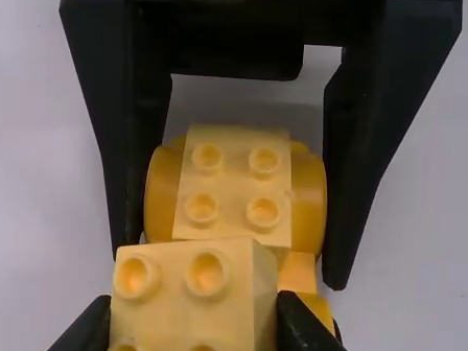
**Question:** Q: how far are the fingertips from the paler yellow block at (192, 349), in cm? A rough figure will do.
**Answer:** 2 centimetres

